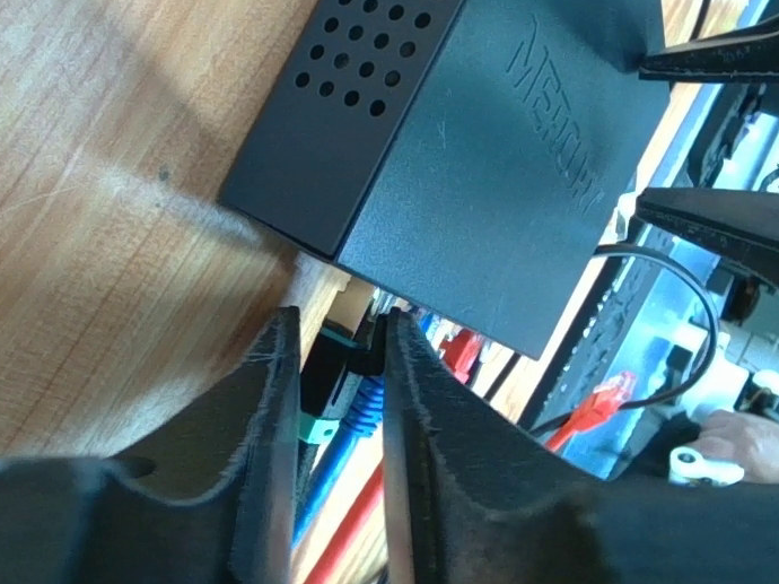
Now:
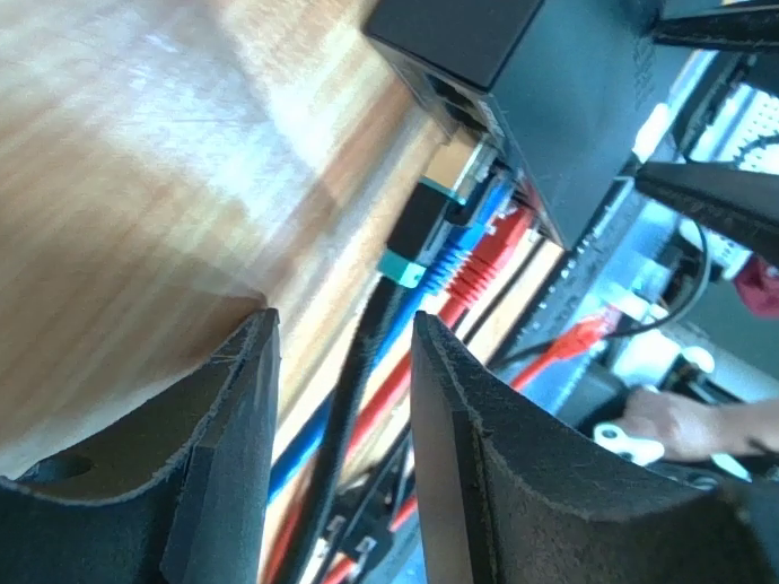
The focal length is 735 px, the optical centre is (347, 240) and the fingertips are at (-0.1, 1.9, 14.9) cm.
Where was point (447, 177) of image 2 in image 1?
[348, 325]
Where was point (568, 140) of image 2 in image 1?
[483, 260]
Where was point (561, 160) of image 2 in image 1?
[481, 282]
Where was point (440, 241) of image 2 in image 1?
[349, 393]
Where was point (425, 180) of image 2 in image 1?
[325, 331]
